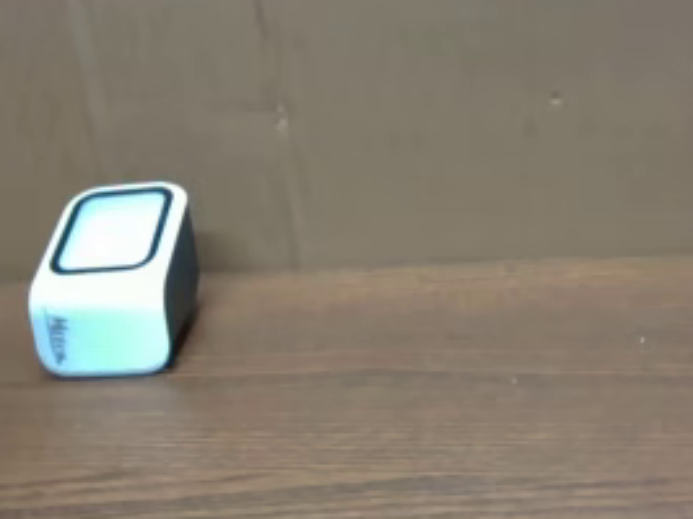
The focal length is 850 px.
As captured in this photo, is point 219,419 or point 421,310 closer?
point 219,419

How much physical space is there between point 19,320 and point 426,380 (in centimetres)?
33.2

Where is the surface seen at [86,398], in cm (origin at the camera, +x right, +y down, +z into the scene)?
(-16.2, 8.7, 51.6)

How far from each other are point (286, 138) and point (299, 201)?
0.05 metres

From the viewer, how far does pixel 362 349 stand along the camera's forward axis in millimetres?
535

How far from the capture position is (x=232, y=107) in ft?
2.07

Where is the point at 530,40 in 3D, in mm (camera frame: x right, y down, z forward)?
(123, -146, 577)

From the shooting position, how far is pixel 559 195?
61.5cm

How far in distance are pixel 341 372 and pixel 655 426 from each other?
0.18 m

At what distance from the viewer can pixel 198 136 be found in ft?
2.11

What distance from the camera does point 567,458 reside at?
1.352 feet

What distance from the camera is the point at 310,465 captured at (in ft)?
1.40

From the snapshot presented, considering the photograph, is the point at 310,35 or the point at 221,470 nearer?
the point at 221,470

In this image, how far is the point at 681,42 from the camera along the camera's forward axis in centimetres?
56.2

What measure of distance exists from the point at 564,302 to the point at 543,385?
0.11 m

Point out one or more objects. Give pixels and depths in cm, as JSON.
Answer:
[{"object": "cardboard wall", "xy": [538, 50], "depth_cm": 57.9}, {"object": "scanner", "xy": [115, 278], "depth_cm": 52.1}]

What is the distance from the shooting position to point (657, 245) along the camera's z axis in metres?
0.62

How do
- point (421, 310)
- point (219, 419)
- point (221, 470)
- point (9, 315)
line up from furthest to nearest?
point (9, 315)
point (421, 310)
point (219, 419)
point (221, 470)
